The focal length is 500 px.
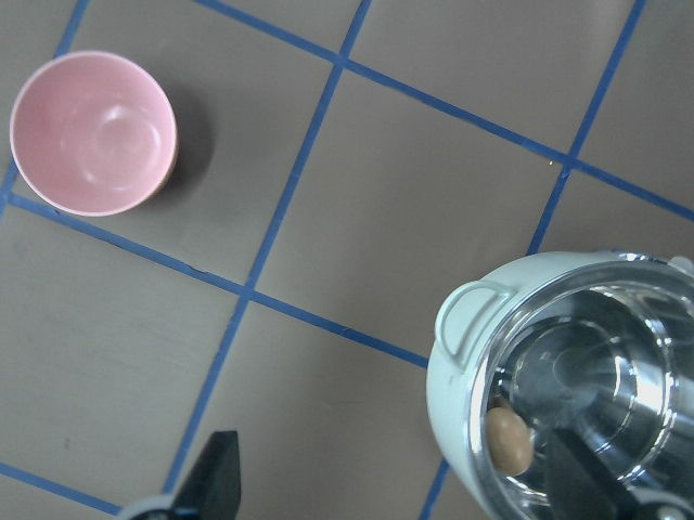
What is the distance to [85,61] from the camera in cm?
41.8

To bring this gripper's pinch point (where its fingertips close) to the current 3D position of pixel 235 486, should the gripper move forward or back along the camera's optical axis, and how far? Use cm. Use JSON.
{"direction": "back", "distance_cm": 1.9}

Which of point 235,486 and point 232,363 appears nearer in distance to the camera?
point 235,486

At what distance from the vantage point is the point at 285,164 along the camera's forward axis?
0.478m

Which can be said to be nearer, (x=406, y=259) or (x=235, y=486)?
(x=235, y=486)

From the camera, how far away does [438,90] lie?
0.486 m

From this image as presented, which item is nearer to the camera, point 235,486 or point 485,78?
point 235,486

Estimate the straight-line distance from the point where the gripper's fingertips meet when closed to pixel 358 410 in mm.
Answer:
336

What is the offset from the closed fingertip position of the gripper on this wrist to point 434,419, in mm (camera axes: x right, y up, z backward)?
(60, -81, -274)

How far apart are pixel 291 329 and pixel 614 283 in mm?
280

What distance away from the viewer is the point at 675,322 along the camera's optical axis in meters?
0.420

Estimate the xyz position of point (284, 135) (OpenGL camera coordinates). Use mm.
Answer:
(-64, 117, -478)

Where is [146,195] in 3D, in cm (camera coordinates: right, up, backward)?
(-17.1, 5.3, -41.8)

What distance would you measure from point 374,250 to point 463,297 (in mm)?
116

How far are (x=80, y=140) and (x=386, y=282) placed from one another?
312mm

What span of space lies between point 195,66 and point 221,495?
43.7 cm

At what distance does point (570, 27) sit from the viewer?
0.493m

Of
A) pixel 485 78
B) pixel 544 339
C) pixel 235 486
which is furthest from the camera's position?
pixel 485 78

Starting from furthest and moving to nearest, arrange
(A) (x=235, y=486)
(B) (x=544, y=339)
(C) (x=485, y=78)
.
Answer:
(C) (x=485, y=78) → (B) (x=544, y=339) → (A) (x=235, y=486)

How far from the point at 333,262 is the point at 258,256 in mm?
72

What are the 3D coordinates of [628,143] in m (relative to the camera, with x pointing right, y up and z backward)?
(0.275, 0.115, -0.498)

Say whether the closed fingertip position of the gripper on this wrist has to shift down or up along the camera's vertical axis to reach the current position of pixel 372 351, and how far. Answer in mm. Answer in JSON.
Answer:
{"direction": "down", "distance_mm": 31}

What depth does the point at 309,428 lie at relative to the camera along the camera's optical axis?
0.482 metres

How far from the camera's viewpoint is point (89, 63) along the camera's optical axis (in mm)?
420

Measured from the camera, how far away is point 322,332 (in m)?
0.482

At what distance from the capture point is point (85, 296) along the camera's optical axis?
469 millimetres

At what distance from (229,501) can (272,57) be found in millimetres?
429
